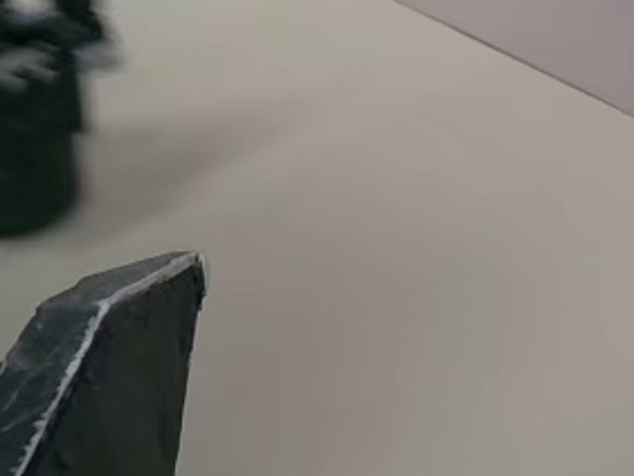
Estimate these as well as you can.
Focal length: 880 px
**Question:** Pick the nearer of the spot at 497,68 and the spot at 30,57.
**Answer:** The spot at 30,57

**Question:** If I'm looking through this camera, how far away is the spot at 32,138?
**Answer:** Around 28.9 centimeters

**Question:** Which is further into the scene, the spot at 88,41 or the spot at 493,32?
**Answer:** The spot at 493,32

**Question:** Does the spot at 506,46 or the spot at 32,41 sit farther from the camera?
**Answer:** The spot at 506,46

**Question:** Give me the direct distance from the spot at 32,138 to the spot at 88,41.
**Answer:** Around 3.6 centimeters

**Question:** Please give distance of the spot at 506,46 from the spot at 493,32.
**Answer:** Around 1.6 centimeters

